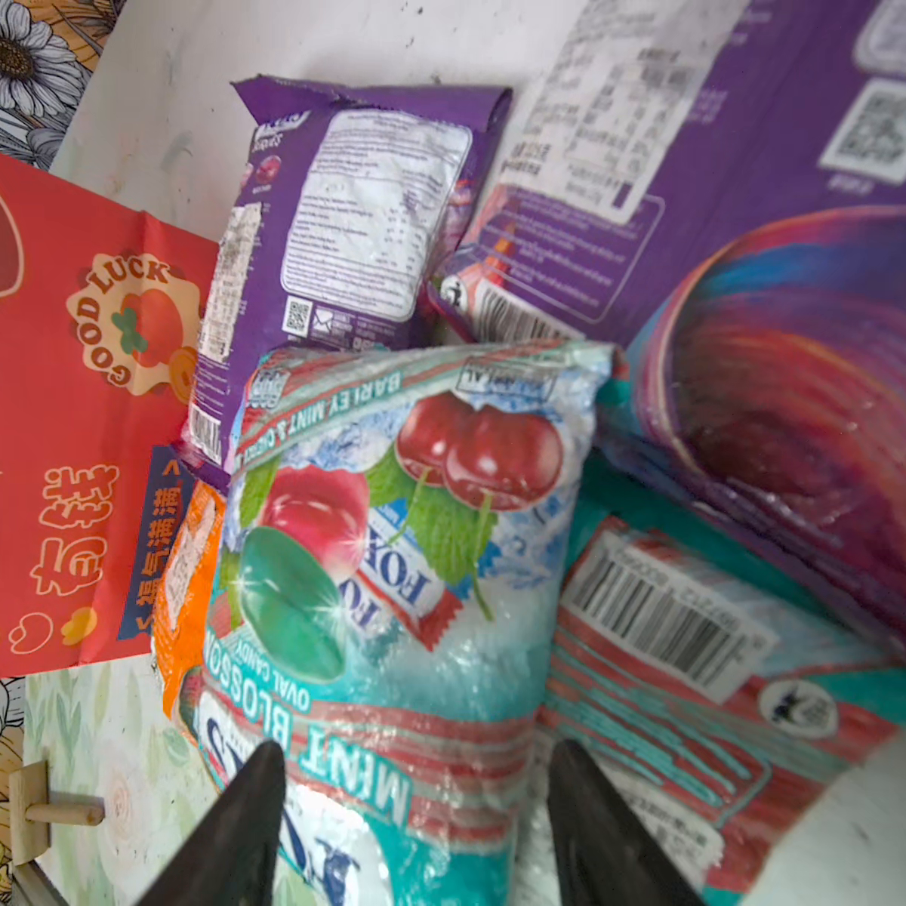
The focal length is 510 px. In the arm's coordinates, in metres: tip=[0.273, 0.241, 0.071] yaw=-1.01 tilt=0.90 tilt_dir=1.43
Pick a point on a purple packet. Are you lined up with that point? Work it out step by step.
Purple packet: at (367, 164)
Going straight down, the gripper lands at: (417, 767)
Error right in the image ≈ -0.053 m
Error up in the image ≈ 0.153 m
Image right, in the arm's axes = (cos(yaw), sin(yaw)) = (cos(-1.01), sin(-1.01)) = (0.532, -0.847)
Image up, in the arm's axes = (-sin(yaw), cos(yaw)) = (0.847, 0.532)
Move = error right · image right + error up · image up = -0.053 · (0.532, -0.847) + 0.153 · (0.847, 0.532) = (0.101, 0.126) m
Goal = tip + move = (0.273, 0.241) + (0.101, 0.126) = (0.374, 0.367) m
Distance to move = √(0.101² + 0.126²) = 0.161 m
Lined up (within 0.02 m)? 0.161 ≥ 0.02, so no
